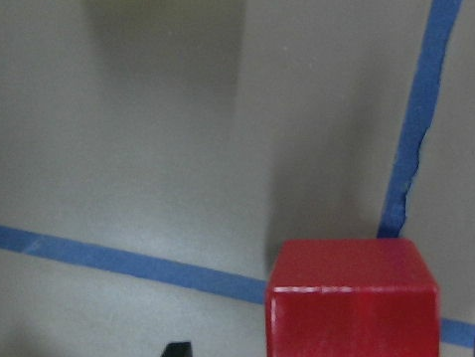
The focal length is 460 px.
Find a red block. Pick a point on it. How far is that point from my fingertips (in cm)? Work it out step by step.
Where the fingertips would meet: pixel (330, 350), depth ≈ 16.0 cm
Red block: pixel (352, 324), depth ≈ 12.9 cm
Ahead = object depth - fingertip depth = 12.9 - 16.0 = -3.1 cm
Right of the fingertips ≈ 0.4 cm
Down from the fingertips ≈ -1.9 cm
Distance = √(ahead² + right² + down²) = √((-3.1)² + 0.4² + (-1.9)²) = 3.7 cm
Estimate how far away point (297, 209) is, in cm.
17.9
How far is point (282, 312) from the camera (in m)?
0.129
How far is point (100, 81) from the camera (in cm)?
17.5
